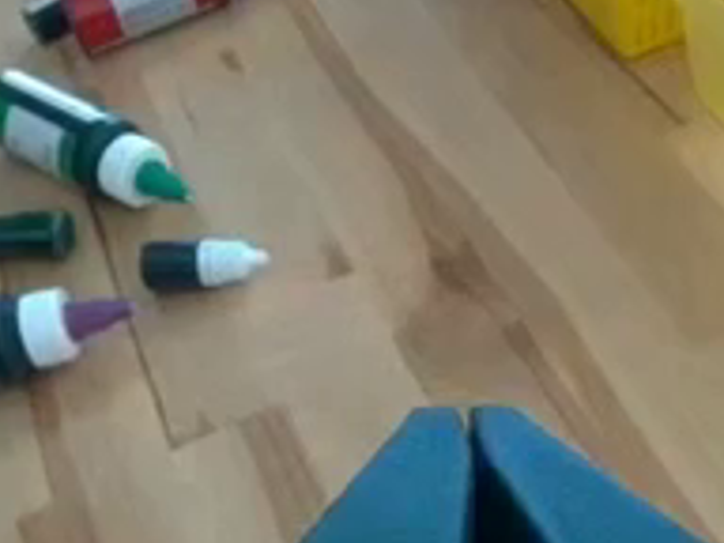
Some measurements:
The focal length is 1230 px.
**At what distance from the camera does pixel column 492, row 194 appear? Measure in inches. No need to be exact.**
The depth is 19 inches.

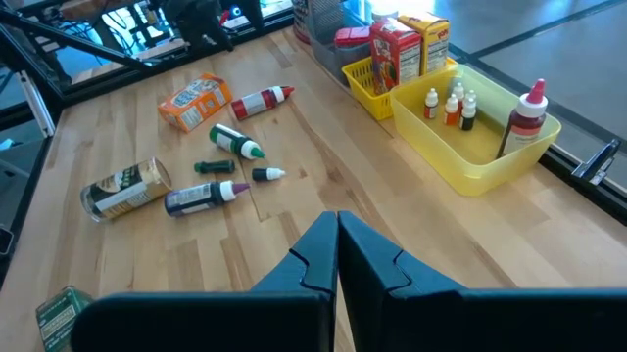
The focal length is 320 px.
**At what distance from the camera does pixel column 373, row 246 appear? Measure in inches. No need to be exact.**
The depth is 3 inches.

